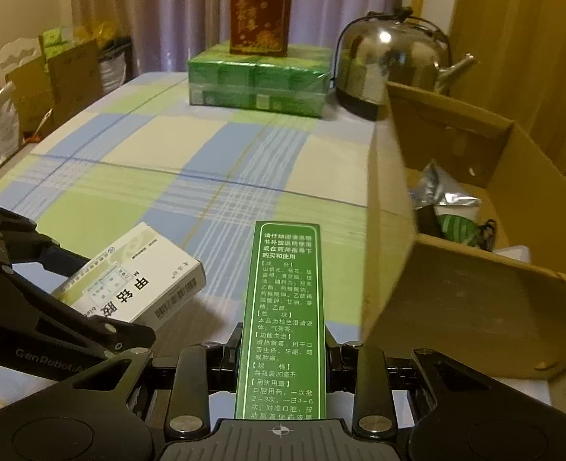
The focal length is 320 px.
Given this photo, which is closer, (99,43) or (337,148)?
(337,148)

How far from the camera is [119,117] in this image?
21.53 inches

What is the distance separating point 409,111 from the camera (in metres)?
0.41

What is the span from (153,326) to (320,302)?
13.4 centimetres

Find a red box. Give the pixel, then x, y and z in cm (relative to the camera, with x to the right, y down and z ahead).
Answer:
[257, 14], at (-4.6, -39.9, 49.8)

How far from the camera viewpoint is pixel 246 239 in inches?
12.85

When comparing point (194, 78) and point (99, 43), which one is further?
point (99, 43)

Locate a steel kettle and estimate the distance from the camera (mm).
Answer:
(393, 58), 523 mm

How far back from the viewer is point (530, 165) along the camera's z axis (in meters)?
0.32

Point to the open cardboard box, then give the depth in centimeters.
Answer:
[497,282], 15.3 centimeters

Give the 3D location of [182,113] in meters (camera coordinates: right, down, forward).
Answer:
(-0.188, -0.223, 0.562)

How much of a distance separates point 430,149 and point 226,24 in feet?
4.37

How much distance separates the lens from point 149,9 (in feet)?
4.18

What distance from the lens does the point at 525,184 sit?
1.090 feet

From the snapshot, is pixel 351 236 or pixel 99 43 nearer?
pixel 351 236

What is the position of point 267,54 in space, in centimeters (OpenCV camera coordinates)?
(-2.9, -33.8, 55.5)

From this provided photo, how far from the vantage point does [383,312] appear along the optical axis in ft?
0.62

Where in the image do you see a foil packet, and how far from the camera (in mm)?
[440, 191], 282 mm

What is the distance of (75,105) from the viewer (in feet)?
3.55

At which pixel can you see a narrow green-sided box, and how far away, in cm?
(283, 321), 10.2 cm

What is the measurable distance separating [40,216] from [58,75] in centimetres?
98.9

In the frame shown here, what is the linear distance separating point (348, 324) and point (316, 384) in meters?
0.18
